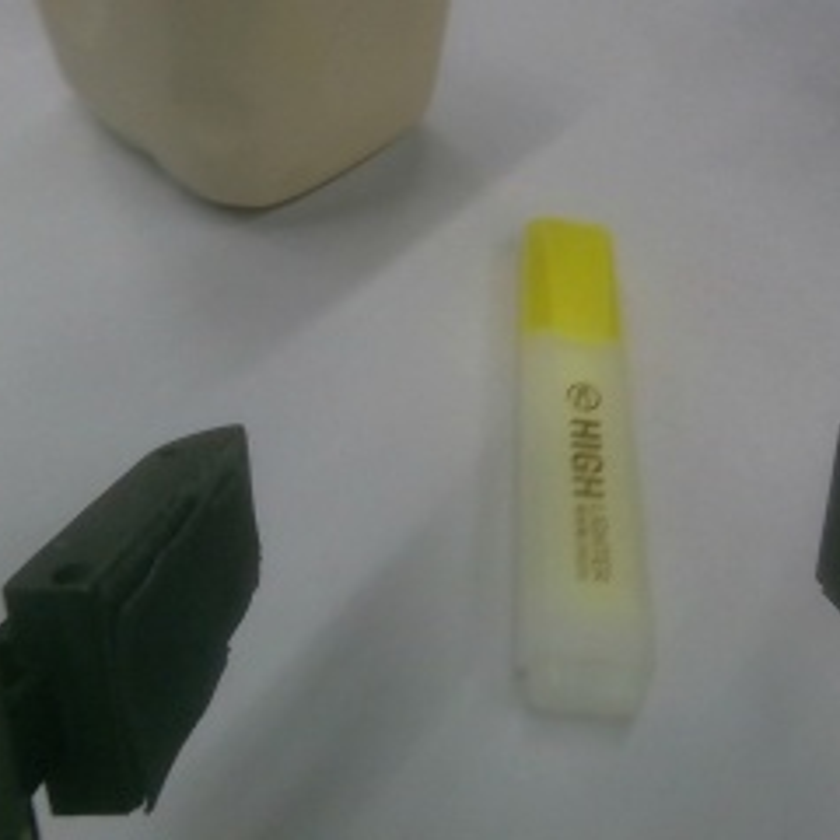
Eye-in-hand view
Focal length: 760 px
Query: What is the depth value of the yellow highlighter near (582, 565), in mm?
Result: Approx. 142mm
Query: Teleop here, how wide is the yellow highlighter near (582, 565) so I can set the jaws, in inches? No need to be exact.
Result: Approx. 1in
